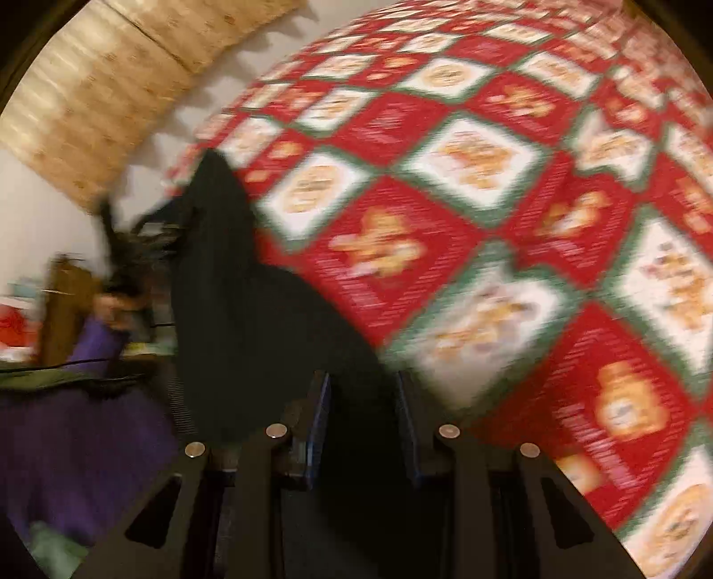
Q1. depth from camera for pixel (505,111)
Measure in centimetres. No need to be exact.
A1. Around 17 cm.

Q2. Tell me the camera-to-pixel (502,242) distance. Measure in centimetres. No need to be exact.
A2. Around 14 cm.

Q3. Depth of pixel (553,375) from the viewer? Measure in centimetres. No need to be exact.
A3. Around 11 cm.

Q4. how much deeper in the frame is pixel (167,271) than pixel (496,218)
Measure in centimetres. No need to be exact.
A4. Around 13 cm.

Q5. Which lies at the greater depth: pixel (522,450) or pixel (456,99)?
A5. Pixel (456,99).

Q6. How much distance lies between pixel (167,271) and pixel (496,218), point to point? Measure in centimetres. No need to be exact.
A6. Around 35 cm.

